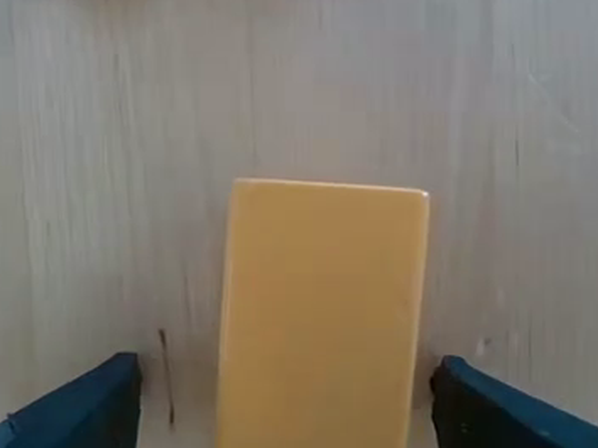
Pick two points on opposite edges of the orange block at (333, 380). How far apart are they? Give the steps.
Real size: about 3.0 cm
Endpoints: (218, 373), (413, 386)
Size in pixels = sqrt((413 - 218)^2 + (386 - 373)^2) = 195 px
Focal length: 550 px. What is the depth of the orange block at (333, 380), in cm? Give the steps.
Distance = focal length * real size / size in pixels = 550 * 3.0 / 195 = 8.5 cm
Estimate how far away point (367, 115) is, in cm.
10.8
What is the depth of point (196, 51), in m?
0.108
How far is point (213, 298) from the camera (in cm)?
11.1
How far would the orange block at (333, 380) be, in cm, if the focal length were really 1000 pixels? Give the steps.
Distance = focal length * real size / size in pixels = 1000 * 3.0 / 195 = 15.4 cm
